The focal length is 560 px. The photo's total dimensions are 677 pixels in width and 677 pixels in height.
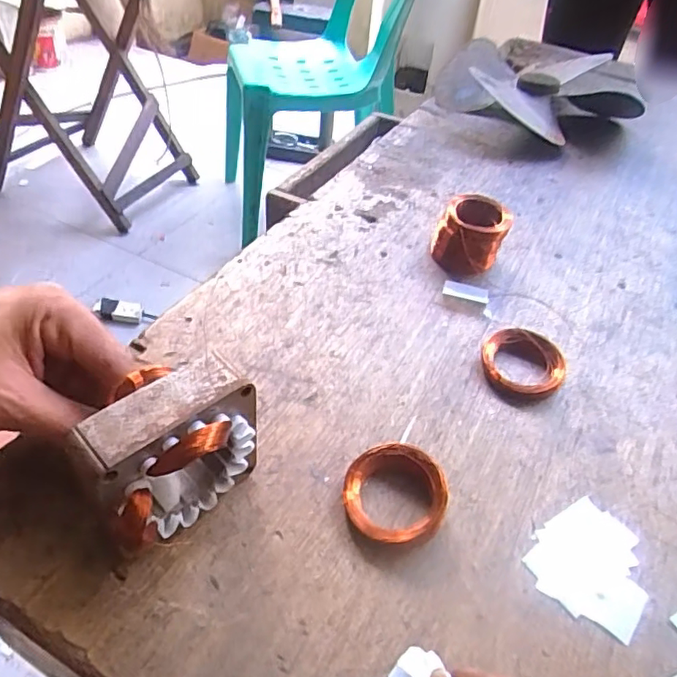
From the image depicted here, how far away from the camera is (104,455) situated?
21.0 cm

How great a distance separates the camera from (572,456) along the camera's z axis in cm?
31.9

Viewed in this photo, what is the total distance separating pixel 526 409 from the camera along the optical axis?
1.115 ft

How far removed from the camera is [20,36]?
49.35 inches

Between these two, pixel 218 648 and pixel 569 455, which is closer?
pixel 218 648

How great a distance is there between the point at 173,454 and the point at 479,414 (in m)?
0.19

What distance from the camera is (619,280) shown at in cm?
44.0

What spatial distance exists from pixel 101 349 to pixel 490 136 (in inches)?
19.74

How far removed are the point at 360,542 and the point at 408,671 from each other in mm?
59

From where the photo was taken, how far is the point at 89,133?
196.7 cm

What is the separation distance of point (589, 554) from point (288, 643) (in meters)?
0.15

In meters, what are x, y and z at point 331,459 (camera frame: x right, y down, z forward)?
(-0.004, 0.065, 0.305)

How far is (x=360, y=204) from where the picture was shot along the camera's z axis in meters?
0.49

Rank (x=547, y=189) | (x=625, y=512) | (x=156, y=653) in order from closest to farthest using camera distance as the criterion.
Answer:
(x=156, y=653)
(x=625, y=512)
(x=547, y=189)

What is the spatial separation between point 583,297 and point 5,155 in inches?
67.03

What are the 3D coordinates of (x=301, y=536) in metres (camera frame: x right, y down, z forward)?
(-0.018, 0.096, 0.272)

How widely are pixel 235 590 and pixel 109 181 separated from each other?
1.50 metres

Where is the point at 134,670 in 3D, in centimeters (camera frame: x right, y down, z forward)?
(-8.2, 13.3, 22.6)

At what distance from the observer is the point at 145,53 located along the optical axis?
2540mm

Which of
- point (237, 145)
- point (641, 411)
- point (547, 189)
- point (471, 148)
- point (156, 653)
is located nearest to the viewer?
point (156, 653)

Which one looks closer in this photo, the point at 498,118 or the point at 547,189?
the point at 547,189

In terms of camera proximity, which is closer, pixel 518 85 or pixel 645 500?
pixel 645 500

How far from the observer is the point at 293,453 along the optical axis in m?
0.31
